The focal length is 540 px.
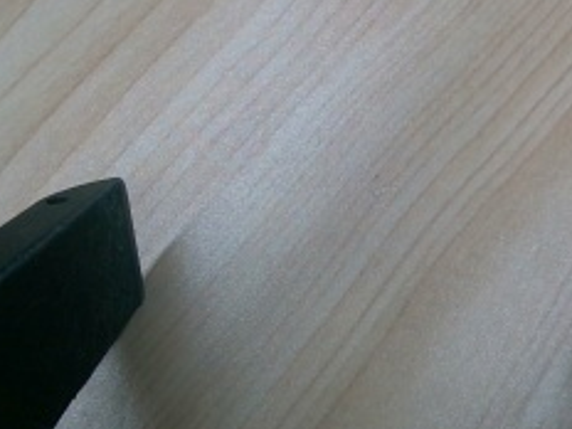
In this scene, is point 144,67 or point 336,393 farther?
point 144,67

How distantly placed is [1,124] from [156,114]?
0.03m

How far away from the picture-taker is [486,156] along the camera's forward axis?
0.333ft

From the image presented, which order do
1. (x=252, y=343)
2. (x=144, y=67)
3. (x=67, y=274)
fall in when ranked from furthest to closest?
(x=144, y=67)
(x=252, y=343)
(x=67, y=274)

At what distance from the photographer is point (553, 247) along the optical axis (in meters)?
0.09

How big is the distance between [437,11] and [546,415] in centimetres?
8.6

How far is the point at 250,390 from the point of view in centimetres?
9.1

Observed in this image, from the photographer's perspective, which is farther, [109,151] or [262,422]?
[109,151]

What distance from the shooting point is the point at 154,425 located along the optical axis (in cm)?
9.1

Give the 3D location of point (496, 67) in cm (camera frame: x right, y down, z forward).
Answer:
(4.5, -3.1, 10.9)

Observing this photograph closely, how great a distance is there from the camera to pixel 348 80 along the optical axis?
0.11m

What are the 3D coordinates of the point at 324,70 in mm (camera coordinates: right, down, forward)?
(8, -31, 113)

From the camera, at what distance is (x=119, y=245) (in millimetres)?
84

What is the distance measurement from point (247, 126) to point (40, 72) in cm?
4.7

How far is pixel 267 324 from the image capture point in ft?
0.31

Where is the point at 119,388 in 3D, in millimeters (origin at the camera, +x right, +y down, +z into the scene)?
(-27, 29, 95)

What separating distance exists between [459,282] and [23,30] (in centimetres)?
10.8

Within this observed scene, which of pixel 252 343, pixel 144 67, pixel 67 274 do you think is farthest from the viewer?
pixel 144 67

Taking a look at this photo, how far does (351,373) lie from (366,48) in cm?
6.8

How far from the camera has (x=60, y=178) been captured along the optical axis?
0.365 ft

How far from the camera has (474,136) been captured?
0.339 feet

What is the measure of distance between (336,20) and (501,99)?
0.132ft
